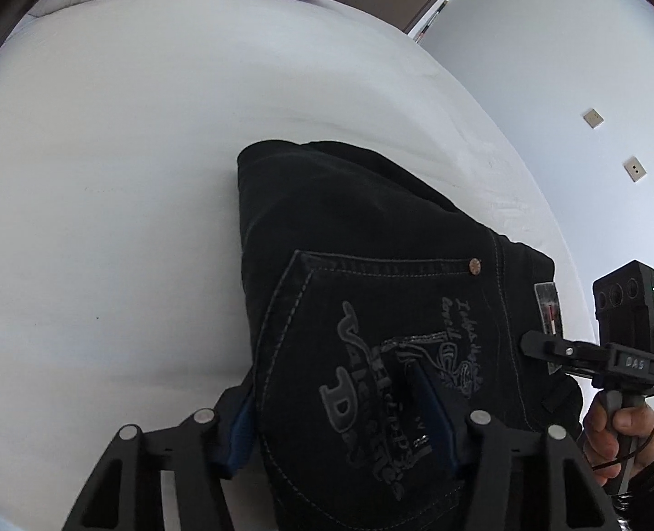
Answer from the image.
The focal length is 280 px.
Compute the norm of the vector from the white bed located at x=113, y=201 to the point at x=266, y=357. 11.6 centimetres
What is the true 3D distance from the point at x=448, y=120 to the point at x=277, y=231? 38.1 centimetres
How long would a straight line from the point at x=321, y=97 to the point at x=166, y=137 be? 15.3 centimetres
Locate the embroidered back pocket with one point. x=387, y=338
